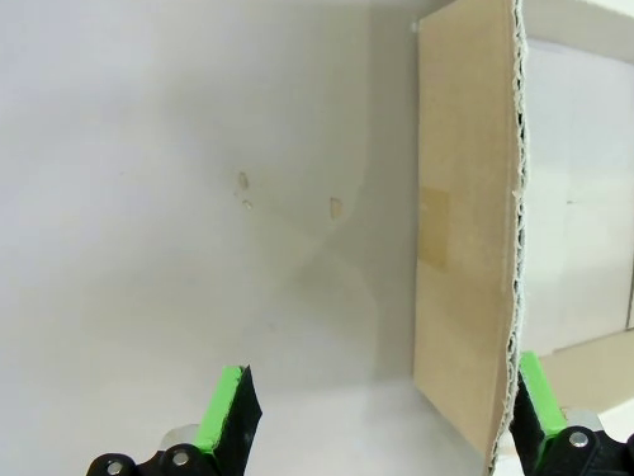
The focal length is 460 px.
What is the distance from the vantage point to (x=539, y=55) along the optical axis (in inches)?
11.59

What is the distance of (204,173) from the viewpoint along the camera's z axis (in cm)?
26.1

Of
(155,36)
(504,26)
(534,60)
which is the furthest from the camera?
(534,60)

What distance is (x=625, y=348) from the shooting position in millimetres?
324

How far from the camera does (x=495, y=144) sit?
0.202m

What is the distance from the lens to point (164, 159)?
25.4 centimetres

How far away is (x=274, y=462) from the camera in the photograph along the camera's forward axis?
30.1 cm

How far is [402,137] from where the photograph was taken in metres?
0.284

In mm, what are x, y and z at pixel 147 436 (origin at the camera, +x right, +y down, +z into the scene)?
(-116, 133, 277)

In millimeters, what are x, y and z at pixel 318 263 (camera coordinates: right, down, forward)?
(1, 16, 285)

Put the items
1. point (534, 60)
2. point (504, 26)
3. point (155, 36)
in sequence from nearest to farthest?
point (504, 26) < point (155, 36) < point (534, 60)

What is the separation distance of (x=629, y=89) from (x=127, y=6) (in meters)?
0.394

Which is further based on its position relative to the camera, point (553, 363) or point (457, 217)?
point (553, 363)

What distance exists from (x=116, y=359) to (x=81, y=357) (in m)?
0.023

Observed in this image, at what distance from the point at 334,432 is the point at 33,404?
0.212m

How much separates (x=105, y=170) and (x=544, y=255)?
30.8 centimetres

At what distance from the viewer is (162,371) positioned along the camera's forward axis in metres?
0.273

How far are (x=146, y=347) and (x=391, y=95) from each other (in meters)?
0.220

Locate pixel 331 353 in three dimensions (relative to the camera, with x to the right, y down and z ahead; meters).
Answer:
(0.009, 0.076, 0.297)

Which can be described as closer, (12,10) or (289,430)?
(12,10)

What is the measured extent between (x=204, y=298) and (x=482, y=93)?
19.5 cm

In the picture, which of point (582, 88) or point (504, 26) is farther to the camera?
point (582, 88)

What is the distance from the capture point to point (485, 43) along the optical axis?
201 mm
